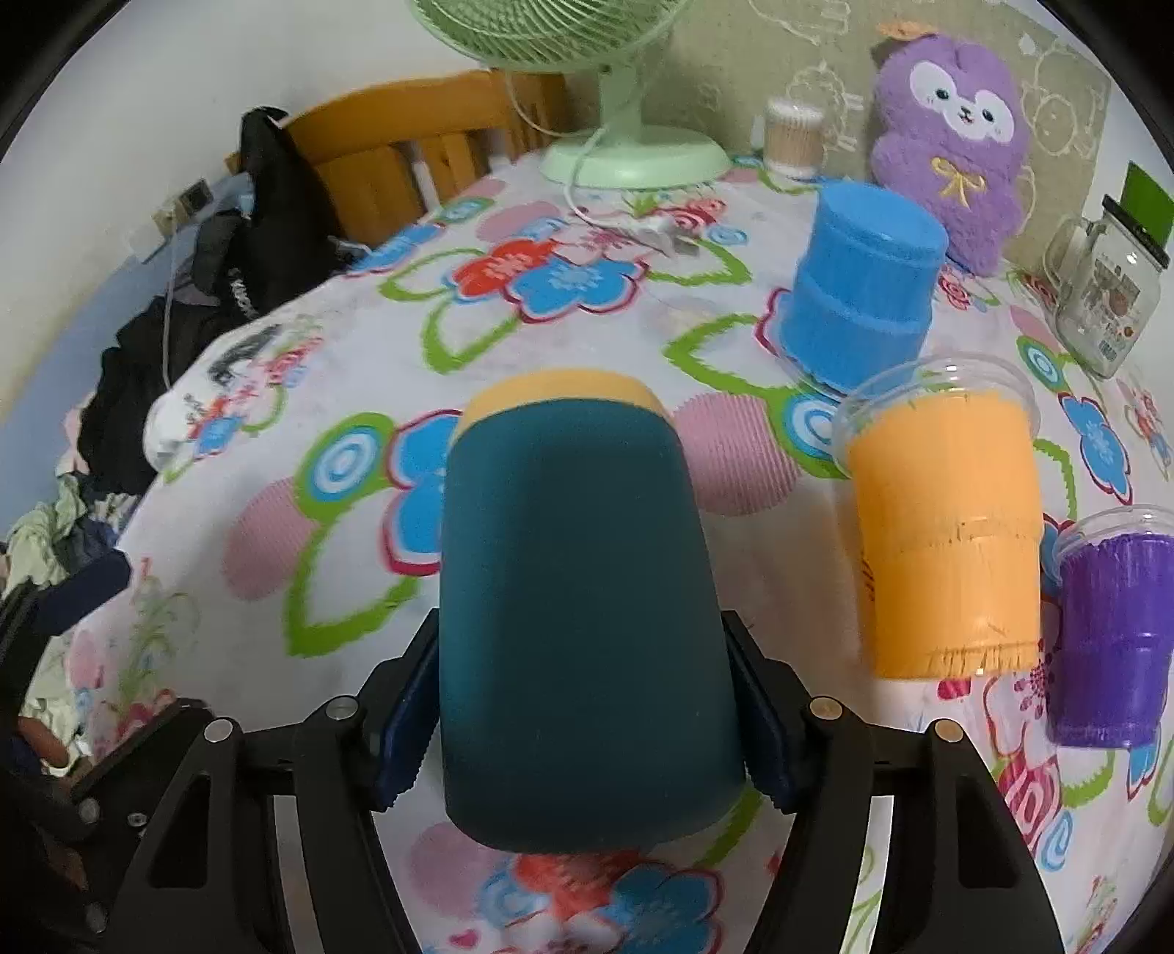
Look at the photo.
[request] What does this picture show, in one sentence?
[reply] A gripper is holding a dark teal object over a flower-patterned tabletop with colourful cups, a plush toy and a fan on it.
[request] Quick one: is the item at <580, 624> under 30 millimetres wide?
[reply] No
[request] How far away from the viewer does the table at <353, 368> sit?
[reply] 214 millimetres
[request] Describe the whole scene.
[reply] A black gripper holds a dark teal object with a pale orange end above a table with a floral cloth. Blue, orange and purple cups stand to the right, with a purple plush toy, a glass jar and a light green fan further back. A wooden chair and some dark bags or clothes are at the left.
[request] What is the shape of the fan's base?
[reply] Round, like a disc
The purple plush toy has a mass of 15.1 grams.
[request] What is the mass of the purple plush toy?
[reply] The purple plush toy has a mass of 15.1 grams.
